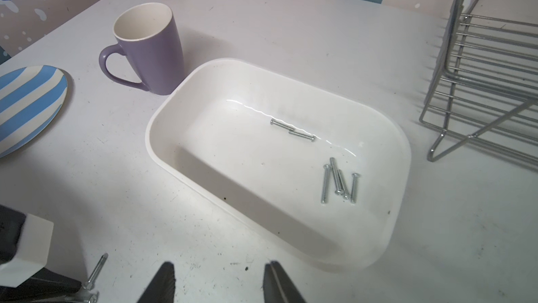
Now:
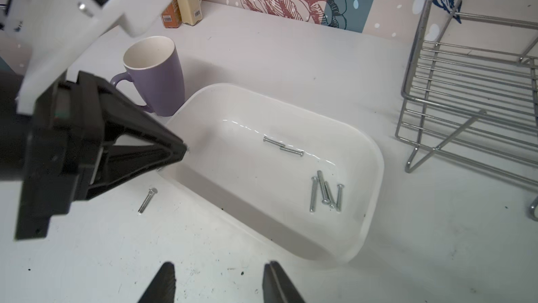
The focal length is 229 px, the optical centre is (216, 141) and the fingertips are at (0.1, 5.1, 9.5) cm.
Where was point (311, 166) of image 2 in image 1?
[323, 153]
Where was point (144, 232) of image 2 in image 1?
[140, 222]
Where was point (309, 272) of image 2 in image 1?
[320, 270]
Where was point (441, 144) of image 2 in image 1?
[478, 132]
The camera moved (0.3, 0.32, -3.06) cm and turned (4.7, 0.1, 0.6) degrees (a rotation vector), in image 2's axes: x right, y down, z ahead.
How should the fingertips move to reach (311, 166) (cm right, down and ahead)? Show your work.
Same point in image 1: (323, 153)
Lens distortion: small
Without the rotation = (323, 153) rotated by (-4.7, -0.1, -0.6) degrees = (324, 171)
Parallax in x = 324 − 311 = 13 px
Pixels from centre = 324 − 216 = 108 px
Depth = (focal length × move right − pixels from centre × move ahead) / parallax = (229 × 0.3 − 108 × (-3.06)) / 13 = (68.7 − (-330.48)) / 13 = 399.18 / 13 = 30.7 cm
Right of the camera ≈ 12.7 cm
Down from the camera ≈ 3.1 cm
Offset = (right, down, depth) − fingertips = (12.7, 3.1, 30.7) − (0.1, 5.1, 9.5) = (12.6, -2.0, 21.2) cm
Between the fingers? no
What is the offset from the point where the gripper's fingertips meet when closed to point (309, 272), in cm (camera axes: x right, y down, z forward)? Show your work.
Same point in image 1: (320, 270)
Lens distortion: small
Without the rotation = (320, 270) rotated by (-4.7, -0.1, -0.6) degrees = (326, 295)
Parallax in y = 295 − 272 = 23 px
Pixels from centre = 295 − 141 = 154 px
Depth = (focal length × move down − pixels from centre × move ahead) / parallax = (229 × 0.32 − 154 × (-3.06)) / 23 = (73.28 − (-471.24)) / 23 = 544.52 / 23 = 23.7 cm
Right of the camera ≈ 9.5 cm
Down from the camera ≈ 12.6 cm
Offset = (right, down, depth) − fingertips = (9.5, 12.6, 23.7) − (0.1, 5.1, 9.5) = (9.4, 7.5, 14.2) cm
Between the fingers? no
